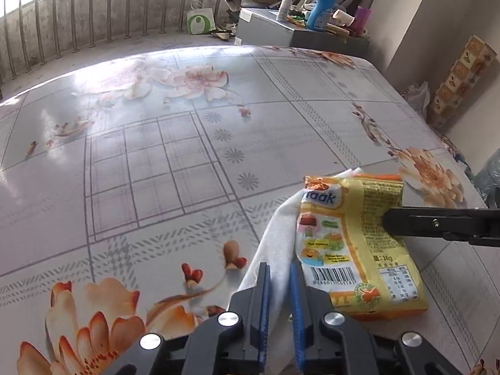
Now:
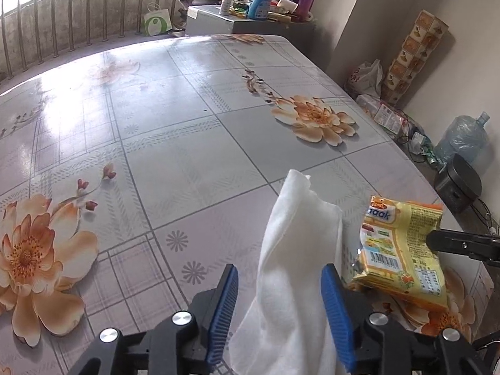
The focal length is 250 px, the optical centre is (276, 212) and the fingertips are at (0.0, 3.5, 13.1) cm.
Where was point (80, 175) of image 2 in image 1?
[184, 256]
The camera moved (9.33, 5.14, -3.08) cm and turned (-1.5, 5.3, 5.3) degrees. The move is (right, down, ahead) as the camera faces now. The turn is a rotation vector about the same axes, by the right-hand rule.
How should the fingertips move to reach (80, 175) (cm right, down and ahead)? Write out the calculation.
Same point in image 1: (184, 256)
Lens distortion: too large to triangulate
Estimated depth ≈ 14.4 cm
Right of the camera ≈ -14.7 cm
Down from the camera ≈ -2.7 cm
Offset = (right, down, depth) − fingertips = (-14.7, -2.7, 14.4) − (0.0, 3.5, 13.1) = (-14.7, -6.2, 1.3) cm
Between the fingers? no
